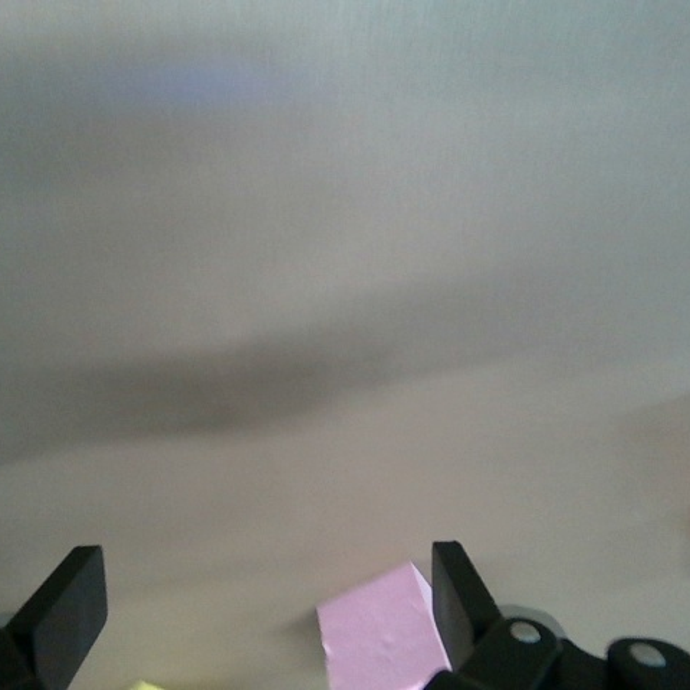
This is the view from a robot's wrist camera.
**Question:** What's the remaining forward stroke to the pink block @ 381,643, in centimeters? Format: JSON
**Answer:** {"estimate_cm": 10.7}

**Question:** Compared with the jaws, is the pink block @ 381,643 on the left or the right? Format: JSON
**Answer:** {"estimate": "right"}

